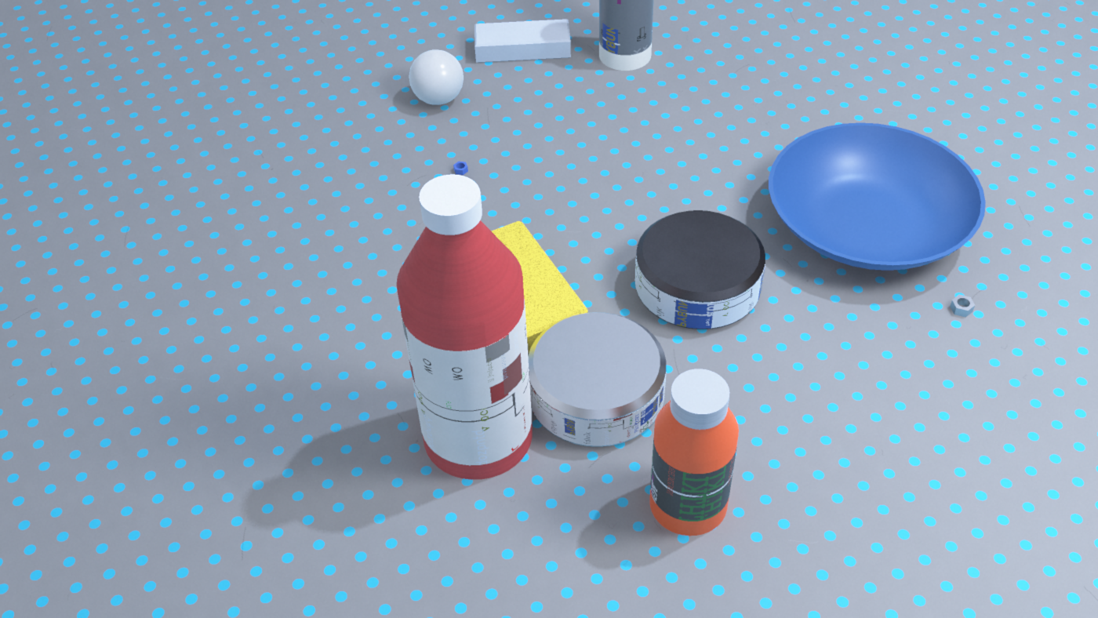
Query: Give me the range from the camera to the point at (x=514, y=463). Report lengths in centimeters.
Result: 71.1
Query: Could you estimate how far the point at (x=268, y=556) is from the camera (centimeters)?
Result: 67.6
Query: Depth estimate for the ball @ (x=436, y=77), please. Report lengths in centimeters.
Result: 92.0
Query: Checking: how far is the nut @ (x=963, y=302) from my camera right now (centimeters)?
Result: 79.0
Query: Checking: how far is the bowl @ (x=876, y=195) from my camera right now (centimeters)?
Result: 86.0
